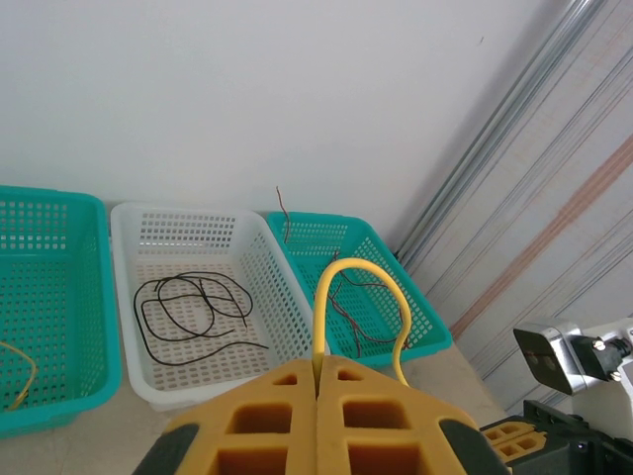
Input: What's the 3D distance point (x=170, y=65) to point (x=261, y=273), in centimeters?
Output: 36.7
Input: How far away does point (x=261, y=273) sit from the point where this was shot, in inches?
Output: 27.2
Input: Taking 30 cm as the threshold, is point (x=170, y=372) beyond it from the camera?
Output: yes
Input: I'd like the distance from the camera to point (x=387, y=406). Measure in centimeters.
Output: 7.1
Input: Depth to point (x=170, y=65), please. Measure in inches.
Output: 23.3
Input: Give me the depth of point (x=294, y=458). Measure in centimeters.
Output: 5.5
